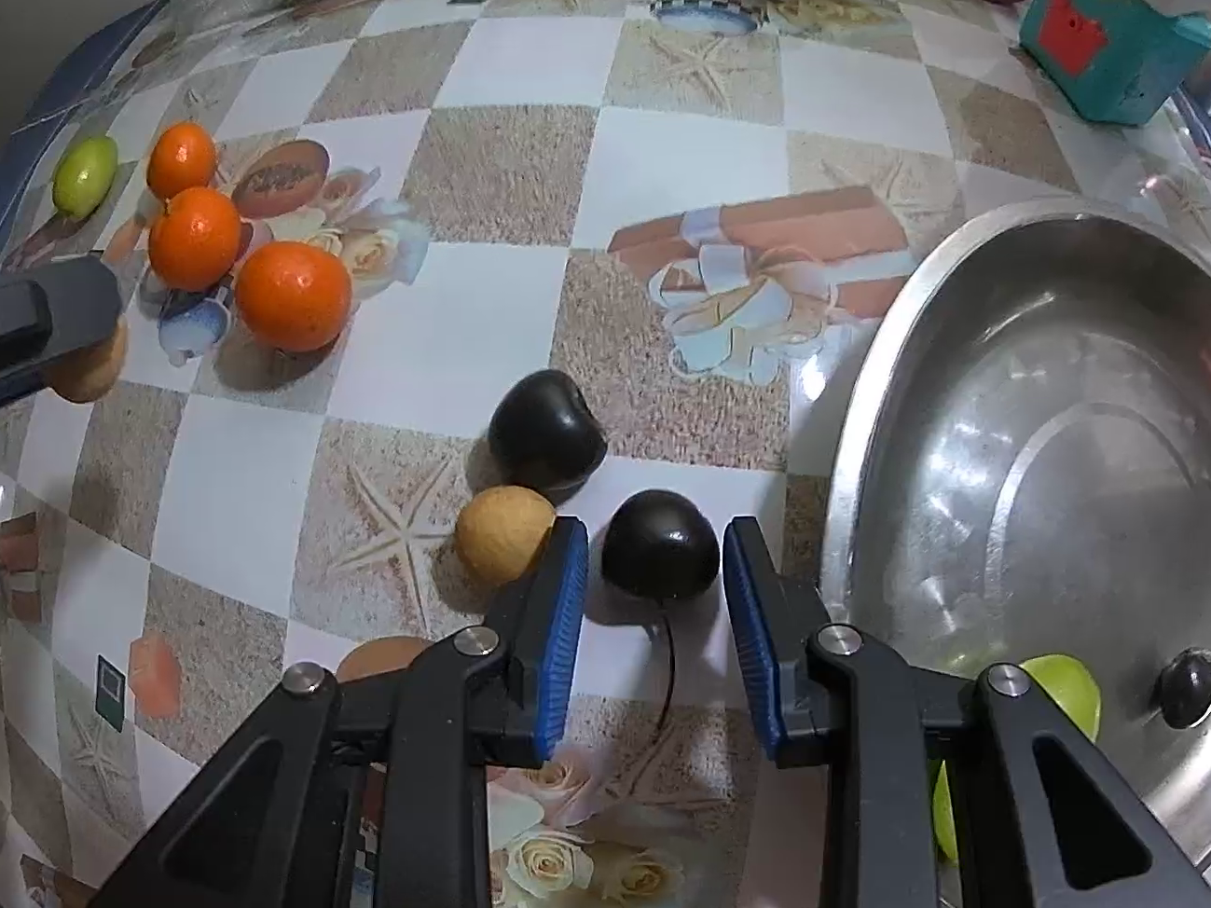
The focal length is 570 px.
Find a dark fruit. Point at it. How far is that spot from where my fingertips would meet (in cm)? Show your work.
Where the fingertips would meet: pixel (653, 545), depth: about 12.9 cm
Dark fruit: pixel (659, 552), depth: about 12.0 cm
Ahead = object depth - fingertip depth = 12.0 - 12.9 = -0.9 cm
Right of the fingertips: about 0.1 cm
Down from the fingertips: about -0.1 cm
Total distance = sqrt(ahead^2 + right^2 + down^2) = sqrt((-0.9)^2 + 0.1^2 + (-0.1)^2) = 0.9 cm
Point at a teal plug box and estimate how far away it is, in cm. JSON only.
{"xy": [1073, 30], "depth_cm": 17.6}
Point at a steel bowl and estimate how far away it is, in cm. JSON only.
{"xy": [1073, 460], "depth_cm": 14.2}
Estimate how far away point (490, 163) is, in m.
0.18
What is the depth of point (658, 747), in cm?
12.0
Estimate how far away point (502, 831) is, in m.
0.11
